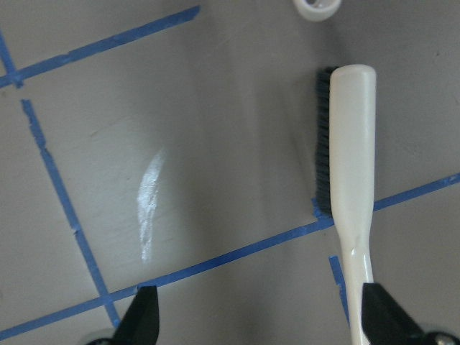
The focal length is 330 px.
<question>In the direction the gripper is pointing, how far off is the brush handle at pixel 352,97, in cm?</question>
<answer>~12.1 cm</answer>
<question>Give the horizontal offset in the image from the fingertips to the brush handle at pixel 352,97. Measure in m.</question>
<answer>0.083 m right</answer>
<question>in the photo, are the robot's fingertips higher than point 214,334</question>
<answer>yes</answer>
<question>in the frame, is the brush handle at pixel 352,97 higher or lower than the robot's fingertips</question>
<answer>higher</answer>
